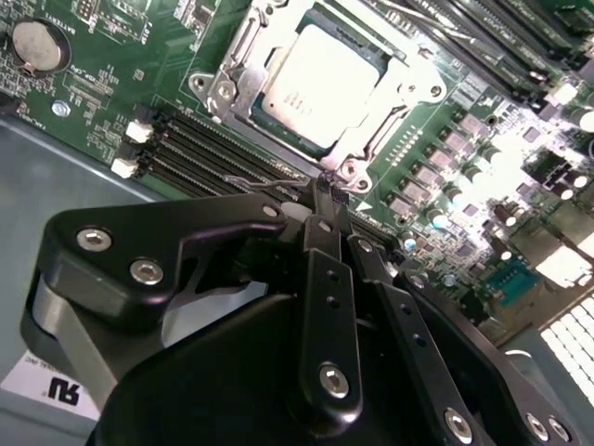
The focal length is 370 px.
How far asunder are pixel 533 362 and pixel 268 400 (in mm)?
180

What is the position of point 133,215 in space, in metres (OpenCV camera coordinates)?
(-0.037, -0.001, 0.084)

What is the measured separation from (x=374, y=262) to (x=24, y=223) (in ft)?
0.438

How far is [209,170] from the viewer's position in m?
0.188

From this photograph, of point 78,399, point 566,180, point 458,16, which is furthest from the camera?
point 566,180

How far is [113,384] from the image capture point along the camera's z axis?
0.201ft

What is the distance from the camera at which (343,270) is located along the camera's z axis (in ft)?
0.331

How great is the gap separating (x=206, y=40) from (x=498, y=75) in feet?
0.428

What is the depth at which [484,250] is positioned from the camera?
0.693 feet

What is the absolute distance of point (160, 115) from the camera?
0.534 feet

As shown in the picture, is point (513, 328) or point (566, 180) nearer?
point (566, 180)

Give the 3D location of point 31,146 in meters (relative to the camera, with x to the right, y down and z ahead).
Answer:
(-0.126, -0.035, 0.173)

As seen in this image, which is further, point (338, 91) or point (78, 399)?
point (338, 91)

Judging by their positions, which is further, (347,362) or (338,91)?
(338,91)

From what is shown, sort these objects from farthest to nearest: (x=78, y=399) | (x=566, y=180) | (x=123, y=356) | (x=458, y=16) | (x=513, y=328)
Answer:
1. (x=513, y=328)
2. (x=566, y=180)
3. (x=458, y=16)
4. (x=78, y=399)
5. (x=123, y=356)

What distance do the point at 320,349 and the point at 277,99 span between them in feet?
0.406

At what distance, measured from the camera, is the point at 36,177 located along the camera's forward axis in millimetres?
161

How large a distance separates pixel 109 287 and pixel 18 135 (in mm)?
156

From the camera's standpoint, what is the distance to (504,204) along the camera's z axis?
19.7cm

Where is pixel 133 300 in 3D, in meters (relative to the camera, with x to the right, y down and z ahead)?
(-0.029, 0.015, 0.066)

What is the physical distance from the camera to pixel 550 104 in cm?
15.3

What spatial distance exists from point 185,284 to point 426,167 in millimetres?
134

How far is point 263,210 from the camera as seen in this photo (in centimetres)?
11.3
